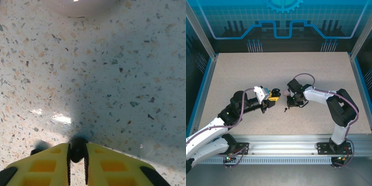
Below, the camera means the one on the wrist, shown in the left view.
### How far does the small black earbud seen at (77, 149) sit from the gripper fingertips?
0.3 cm away.

